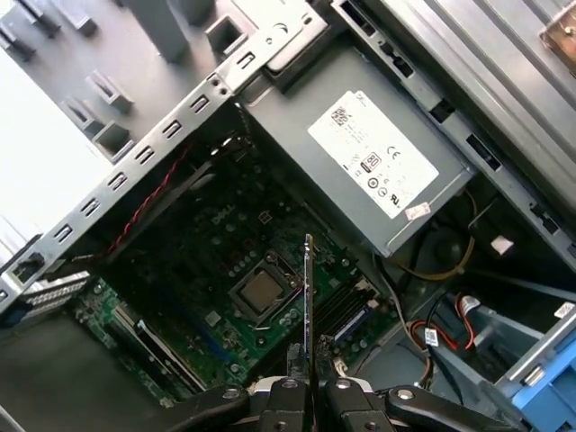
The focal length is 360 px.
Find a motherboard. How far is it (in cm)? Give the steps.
Location: (199, 305)
Edges: (153, 392), (325, 225)
Size in pixels = sqrt((325 - 153)^2 + (392 - 225)^2) = 240 px
Physical size ≈ 24.7 cm
Depth = focal length * physical size / size in pixels = 360 * 24.7 / 240 = 37.0 cm
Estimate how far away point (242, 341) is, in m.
0.365
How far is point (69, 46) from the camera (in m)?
0.369
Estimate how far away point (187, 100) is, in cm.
20.8
